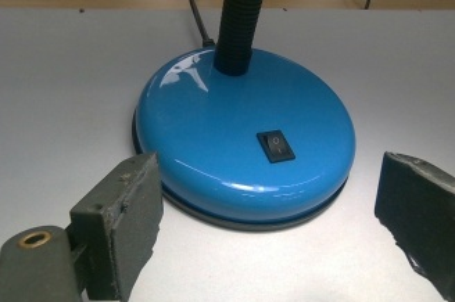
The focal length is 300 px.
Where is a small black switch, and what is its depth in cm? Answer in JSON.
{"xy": [272, 140], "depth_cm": 16.8}
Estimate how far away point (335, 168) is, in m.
0.168
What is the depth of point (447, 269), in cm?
7.1
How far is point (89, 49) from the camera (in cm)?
23.1
